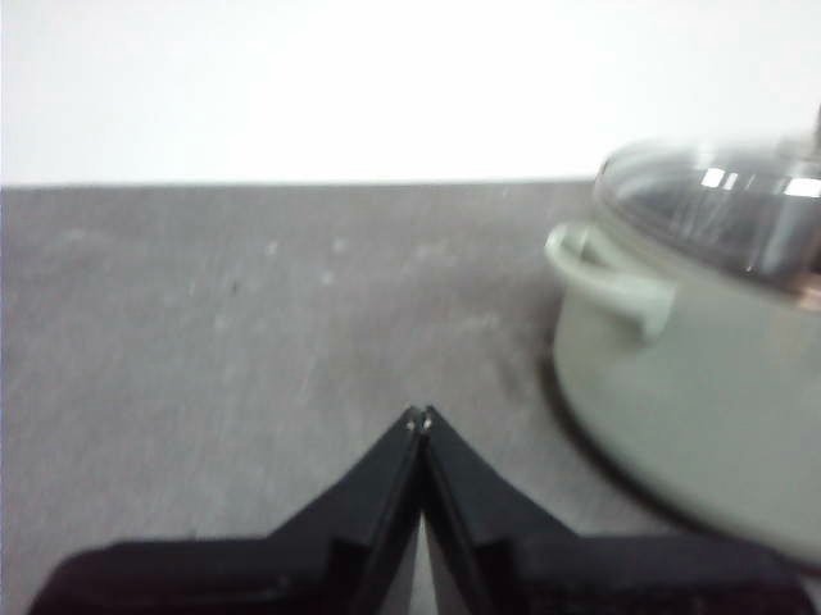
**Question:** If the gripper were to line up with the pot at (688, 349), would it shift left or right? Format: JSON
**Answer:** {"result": "right"}

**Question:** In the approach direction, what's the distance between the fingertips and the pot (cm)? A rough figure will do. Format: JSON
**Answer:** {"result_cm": 12}

